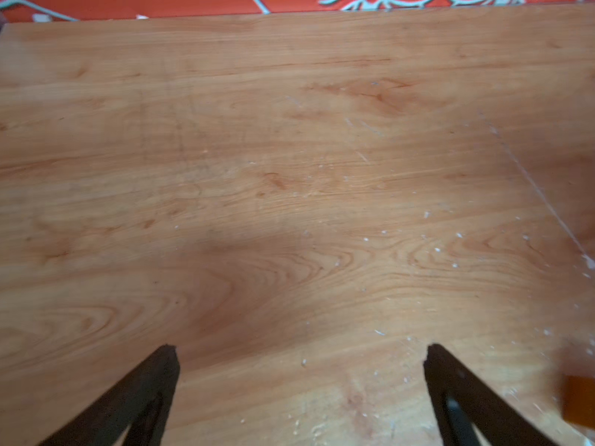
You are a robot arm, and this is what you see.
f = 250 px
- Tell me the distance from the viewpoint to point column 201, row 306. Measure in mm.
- About 193 millimeters
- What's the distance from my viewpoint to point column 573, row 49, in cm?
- About 34.3 centimeters
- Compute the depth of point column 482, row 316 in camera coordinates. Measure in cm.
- About 20.2 centimeters
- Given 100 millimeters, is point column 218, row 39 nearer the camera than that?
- Nope
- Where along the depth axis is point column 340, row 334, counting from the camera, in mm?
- About 191 millimeters
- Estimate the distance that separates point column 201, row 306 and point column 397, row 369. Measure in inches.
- About 6.0 inches
